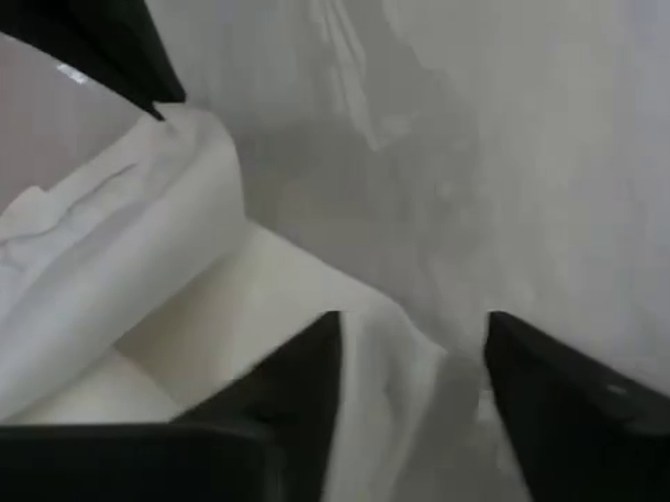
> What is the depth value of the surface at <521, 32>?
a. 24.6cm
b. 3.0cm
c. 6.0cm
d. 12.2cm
d
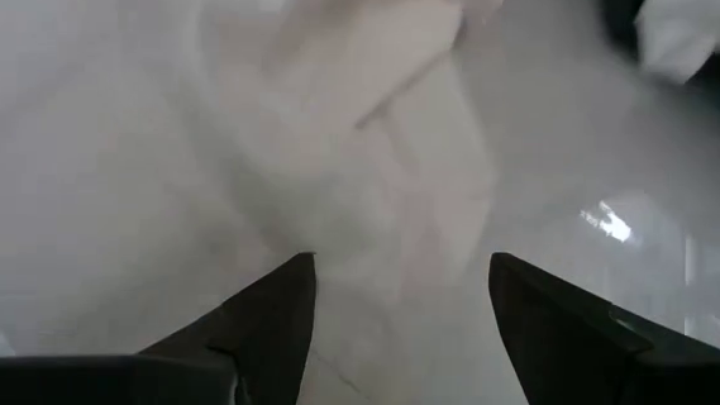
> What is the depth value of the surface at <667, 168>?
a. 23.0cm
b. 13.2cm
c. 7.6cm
a
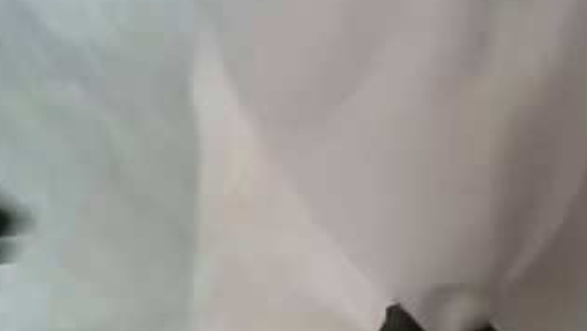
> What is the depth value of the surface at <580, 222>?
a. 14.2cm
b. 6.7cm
a
